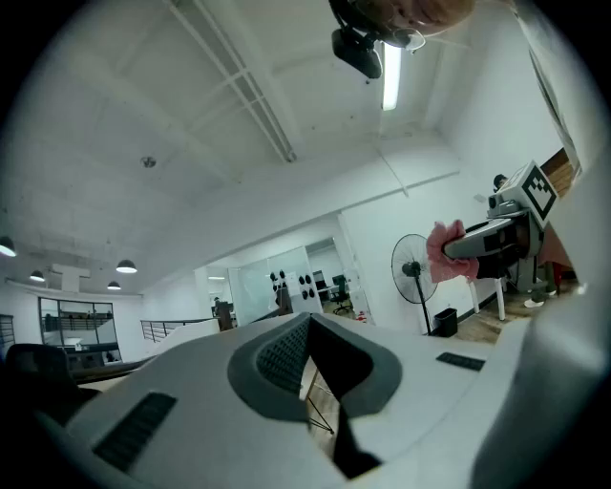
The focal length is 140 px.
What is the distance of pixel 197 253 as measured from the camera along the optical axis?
2726 mm

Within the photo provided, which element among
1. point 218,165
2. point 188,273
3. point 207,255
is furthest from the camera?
point 188,273

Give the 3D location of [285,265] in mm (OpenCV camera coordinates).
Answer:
(-635, 646, 4175)

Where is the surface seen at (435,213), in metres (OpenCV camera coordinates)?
(1.918, -0.445, 1.712)

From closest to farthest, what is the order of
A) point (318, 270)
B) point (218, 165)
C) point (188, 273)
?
point (218, 165) < point (188, 273) < point (318, 270)

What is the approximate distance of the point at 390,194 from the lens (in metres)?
1.953

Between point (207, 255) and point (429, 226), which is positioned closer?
point (429, 226)

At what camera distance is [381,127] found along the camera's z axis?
187.2 cm

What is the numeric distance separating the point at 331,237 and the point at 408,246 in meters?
2.463

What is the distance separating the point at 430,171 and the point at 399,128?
0.964 metres

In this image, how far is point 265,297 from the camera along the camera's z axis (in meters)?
4.108

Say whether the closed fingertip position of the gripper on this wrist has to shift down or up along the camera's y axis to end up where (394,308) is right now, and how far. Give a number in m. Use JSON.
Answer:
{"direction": "down", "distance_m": 0.847}

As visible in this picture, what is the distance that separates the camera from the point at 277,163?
8.369ft

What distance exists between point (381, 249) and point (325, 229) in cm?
224.6

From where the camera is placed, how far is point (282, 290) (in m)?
2.149

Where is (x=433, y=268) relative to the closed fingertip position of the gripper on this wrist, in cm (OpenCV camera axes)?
(16.9, -1.7, 5.2)

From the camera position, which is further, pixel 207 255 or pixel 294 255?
pixel 294 255

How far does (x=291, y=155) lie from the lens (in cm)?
231.1

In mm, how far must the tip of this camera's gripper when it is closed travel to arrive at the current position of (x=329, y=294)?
5185

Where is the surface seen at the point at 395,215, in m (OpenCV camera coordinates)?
(1.287, -0.406, 1.894)

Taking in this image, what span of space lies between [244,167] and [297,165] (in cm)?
107.3

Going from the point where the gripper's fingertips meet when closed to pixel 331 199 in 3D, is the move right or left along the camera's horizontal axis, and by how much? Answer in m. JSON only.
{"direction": "right", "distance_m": 0.363}

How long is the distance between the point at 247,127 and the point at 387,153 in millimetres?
2284

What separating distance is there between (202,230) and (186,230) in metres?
0.683

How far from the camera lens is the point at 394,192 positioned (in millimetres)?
1928

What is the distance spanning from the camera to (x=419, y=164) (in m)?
1.832

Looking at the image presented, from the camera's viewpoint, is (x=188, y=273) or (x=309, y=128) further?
(x=188, y=273)
